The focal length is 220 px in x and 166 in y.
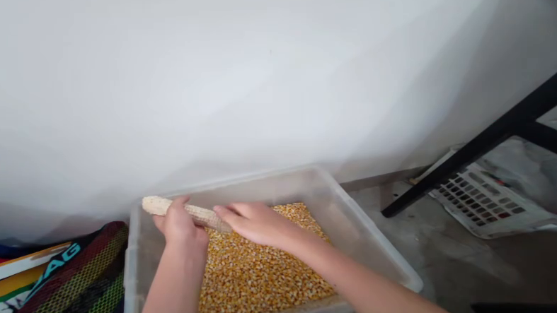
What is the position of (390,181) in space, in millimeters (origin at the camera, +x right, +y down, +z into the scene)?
(417, 131, 936)

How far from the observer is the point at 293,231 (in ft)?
0.938

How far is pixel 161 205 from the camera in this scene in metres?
0.332

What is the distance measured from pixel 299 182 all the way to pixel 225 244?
31.8 cm

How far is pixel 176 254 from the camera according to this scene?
0.254 meters

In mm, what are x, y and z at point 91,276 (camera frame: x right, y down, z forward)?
(-383, 329, 385)

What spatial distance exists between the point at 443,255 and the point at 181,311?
84.2 centimetres

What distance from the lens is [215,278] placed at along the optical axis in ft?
1.758

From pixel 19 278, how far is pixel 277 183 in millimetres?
615

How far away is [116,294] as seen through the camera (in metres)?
0.400

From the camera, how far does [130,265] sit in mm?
380

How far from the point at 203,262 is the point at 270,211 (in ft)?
0.412

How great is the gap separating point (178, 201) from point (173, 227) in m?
0.060

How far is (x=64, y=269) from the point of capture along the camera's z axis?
1.210 feet

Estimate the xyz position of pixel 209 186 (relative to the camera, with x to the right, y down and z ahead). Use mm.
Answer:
(-169, 99, 520)

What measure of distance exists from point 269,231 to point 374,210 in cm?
69.3

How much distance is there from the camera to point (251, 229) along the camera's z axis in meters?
0.294

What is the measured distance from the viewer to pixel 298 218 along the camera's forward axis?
2.442 feet
